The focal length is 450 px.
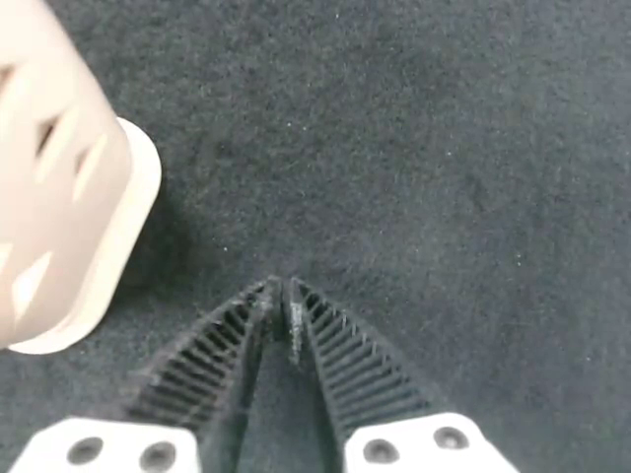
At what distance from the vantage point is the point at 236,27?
0.449 ft

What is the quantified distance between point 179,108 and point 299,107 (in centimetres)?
3.5

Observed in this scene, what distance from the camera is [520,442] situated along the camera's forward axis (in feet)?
0.430

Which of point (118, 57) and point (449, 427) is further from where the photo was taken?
point (118, 57)

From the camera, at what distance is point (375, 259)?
0.133 m

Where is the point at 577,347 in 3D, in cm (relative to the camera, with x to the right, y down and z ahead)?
(8.0, 3.5, 13.5)

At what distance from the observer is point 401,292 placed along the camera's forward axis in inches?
5.19

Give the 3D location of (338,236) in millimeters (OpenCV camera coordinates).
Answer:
(9, 2, 132)

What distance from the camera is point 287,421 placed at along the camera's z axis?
12.6 cm

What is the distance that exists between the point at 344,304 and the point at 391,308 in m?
0.014

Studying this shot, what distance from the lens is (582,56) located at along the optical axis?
15.0 cm

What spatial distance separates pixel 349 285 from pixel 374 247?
13 mm

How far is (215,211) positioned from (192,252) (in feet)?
0.044

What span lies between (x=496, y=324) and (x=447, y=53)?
86 mm

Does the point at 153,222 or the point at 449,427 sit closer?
the point at 449,427

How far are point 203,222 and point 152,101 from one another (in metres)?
0.038

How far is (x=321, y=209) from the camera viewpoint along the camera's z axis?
132 mm

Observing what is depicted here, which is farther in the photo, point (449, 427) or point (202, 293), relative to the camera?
point (202, 293)

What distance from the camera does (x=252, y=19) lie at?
0.453 ft

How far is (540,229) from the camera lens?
0.139 m

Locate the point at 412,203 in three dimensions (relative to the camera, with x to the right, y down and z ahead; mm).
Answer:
(31, -8, 135)
